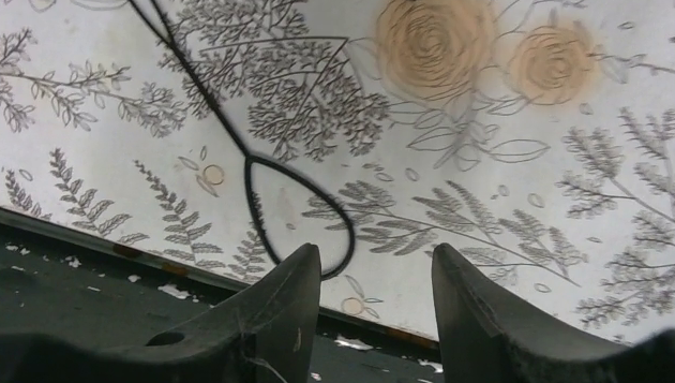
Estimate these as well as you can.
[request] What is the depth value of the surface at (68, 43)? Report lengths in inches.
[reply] 6.4 in
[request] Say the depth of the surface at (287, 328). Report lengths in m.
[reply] 0.098 m
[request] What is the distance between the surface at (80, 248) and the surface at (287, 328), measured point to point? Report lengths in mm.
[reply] 123 mm
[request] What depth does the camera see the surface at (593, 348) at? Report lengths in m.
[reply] 0.062 m
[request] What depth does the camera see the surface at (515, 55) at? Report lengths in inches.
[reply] 6.0 in
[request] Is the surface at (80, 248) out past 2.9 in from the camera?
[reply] Yes
